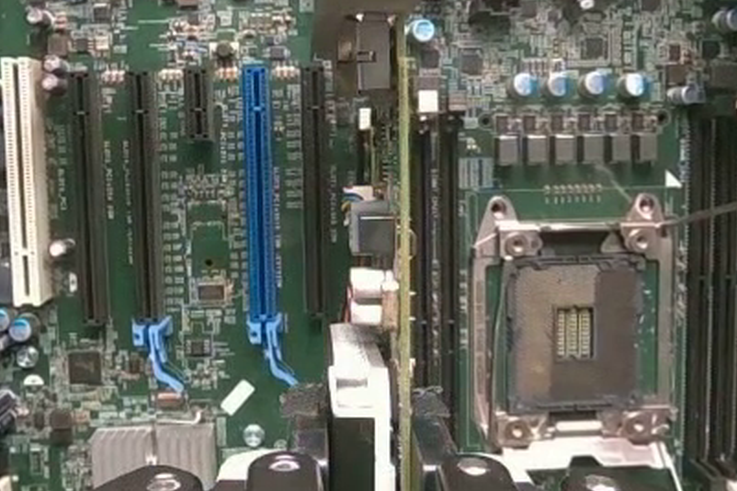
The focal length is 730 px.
the empty processor socket at <570, 331> grip opening (mm) = 48
